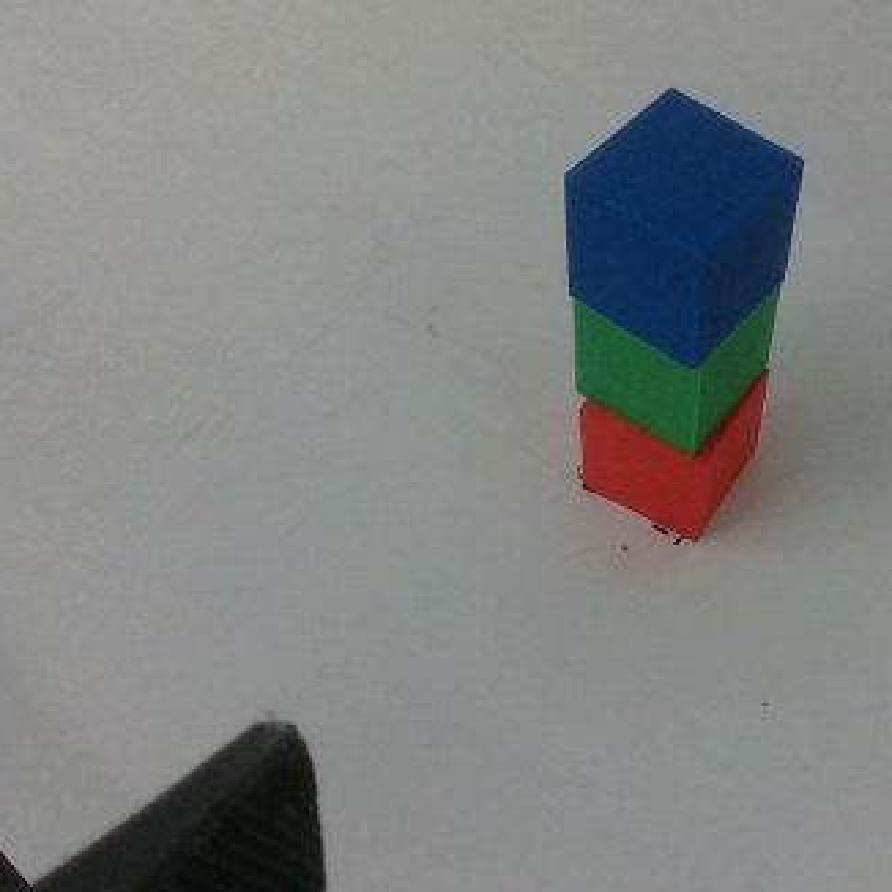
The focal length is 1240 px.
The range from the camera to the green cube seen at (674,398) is 39.9 cm.
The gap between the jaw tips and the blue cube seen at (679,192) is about 25.2 cm.
